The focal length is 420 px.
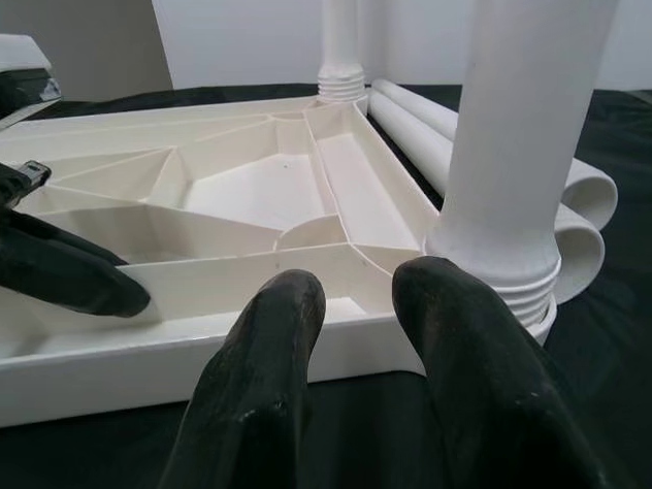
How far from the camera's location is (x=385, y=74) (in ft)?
1.79

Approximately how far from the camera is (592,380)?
16.0cm

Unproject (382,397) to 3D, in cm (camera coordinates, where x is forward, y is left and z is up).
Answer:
(16.0, -2.1, -5.8)

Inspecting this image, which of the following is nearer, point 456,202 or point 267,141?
point 456,202

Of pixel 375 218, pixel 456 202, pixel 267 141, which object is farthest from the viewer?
pixel 267 141

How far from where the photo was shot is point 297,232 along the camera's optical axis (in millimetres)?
200

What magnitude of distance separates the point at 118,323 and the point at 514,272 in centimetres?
16.9

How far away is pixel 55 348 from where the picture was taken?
0.18 meters

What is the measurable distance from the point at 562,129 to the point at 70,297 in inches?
7.25

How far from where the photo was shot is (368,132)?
13.67 inches

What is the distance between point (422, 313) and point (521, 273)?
0.275 ft

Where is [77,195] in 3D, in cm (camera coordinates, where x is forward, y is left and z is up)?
(23.9, 14.2, 2.8)

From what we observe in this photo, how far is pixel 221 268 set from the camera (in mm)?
190

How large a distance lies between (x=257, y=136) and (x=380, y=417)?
0.30 metres

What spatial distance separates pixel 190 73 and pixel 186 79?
0.041ft

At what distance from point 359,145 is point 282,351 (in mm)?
333

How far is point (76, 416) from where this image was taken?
0.16 m

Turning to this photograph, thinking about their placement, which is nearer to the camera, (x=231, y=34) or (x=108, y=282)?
(x=108, y=282)

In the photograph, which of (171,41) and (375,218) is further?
(171,41)

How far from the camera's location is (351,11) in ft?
1.27

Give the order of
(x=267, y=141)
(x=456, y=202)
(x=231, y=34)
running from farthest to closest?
(x=231, y=34)
(x=267, y=141)
(x=456, y=202)

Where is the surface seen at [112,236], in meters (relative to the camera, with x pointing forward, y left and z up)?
(0.235, 0.120, 0.004)

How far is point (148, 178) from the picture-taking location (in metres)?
0.33
